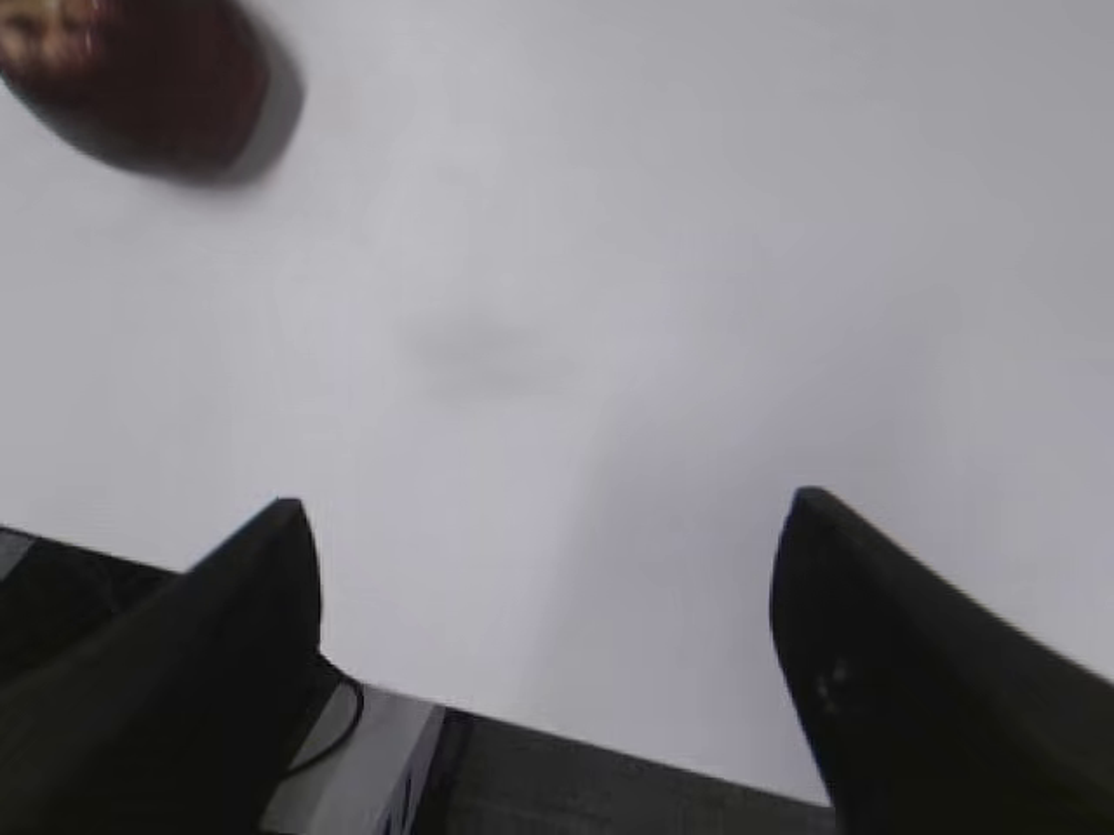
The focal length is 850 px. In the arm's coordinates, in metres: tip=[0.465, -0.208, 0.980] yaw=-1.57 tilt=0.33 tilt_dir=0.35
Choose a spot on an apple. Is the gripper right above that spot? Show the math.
Apple: at (148, 79)
Spot straight below the gripper: (604, 393)
Offset right in the picture: about -0.130 m
Offset up in the picture: about 0.099 m
Picture right, in the arm's axes = (cos(yaw), sin(yaw)) = (cos(-1.57), sin(-1.57)) = (0.001, -1.000)
Picture up, in the arm's axes = (-sin(yaw), cos(yaw)) = (1.000, 0.001)
Move = offset right * picture right + offset up * picture up = -0.130 * (0.001, -1.000) + 0.099 * (1.000, 0.001) = (0.099, 0.130) m
Target = tip + move = (0.465, -0.208) + (0.099, 0.130) = (0.564, -0.078) m
Distance to move = sqrt(0.099^2 + 0.130^2) = 0.163 m
Lined up (within 0.02 m)? 0.163 >= 0.02, so no
